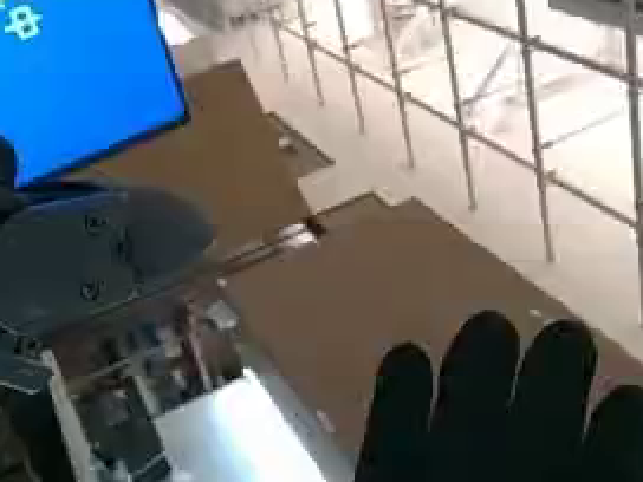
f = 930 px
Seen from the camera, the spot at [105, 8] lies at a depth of 1.13 m.
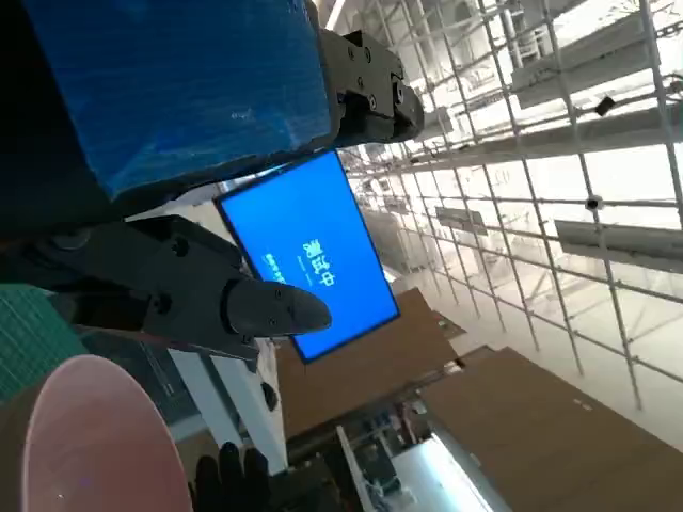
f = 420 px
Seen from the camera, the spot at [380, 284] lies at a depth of 1.27 m.
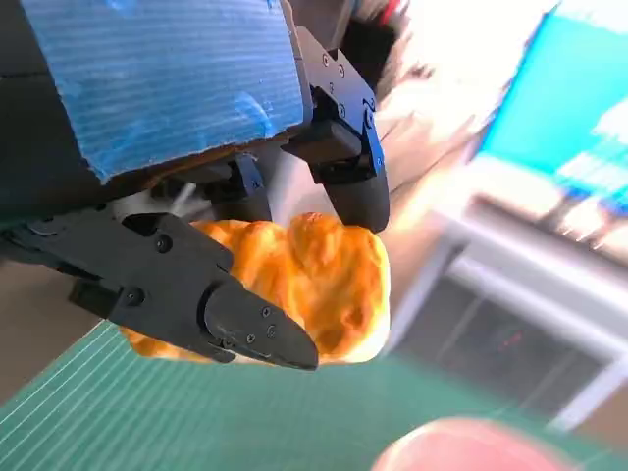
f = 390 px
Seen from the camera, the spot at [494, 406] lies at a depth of 0.44 m.
